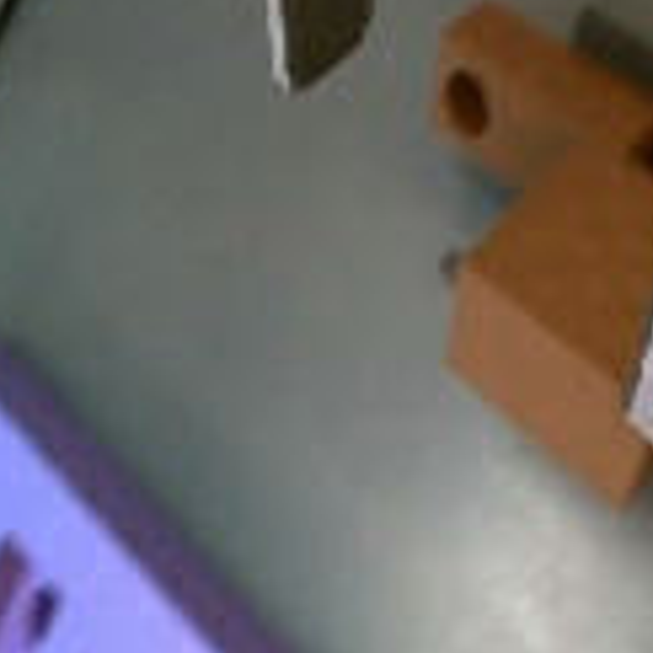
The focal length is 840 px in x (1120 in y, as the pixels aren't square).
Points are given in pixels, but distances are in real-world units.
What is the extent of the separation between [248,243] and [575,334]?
0.183 m

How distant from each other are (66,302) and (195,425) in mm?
84

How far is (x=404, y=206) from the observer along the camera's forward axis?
336 mm

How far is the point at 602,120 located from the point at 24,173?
0.280 metres

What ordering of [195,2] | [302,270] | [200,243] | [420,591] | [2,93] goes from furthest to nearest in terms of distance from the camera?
[2,93] > [195,2] > [200,243] > [302,270] > [420,591]

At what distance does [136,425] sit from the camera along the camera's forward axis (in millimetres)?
367

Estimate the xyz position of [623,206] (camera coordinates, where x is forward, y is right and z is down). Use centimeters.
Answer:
(24.0, 8.7, -2.7)

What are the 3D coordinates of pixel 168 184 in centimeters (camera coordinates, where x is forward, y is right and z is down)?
(38.5, -6.9, -4.7)

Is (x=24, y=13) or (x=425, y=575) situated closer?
(x=425, y=575)

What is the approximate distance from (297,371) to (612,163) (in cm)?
14.4

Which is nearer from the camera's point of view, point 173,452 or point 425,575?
point 425,575

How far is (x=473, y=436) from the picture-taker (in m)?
0.307

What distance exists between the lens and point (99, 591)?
0.295 m

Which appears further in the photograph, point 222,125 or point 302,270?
point 222,125

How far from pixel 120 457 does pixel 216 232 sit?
83mm

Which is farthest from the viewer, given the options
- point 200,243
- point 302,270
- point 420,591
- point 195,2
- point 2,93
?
point 2,93

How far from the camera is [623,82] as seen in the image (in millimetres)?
278

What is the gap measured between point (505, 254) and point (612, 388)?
4.2 cm

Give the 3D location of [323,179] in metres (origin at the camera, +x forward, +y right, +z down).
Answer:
(0.354, 0.000, -0.046)

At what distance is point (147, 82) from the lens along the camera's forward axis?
40.1 centimetres

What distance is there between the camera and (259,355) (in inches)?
13.77

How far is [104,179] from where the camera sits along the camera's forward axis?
40.0 centimetres

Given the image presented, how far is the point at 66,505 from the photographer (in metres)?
0.307
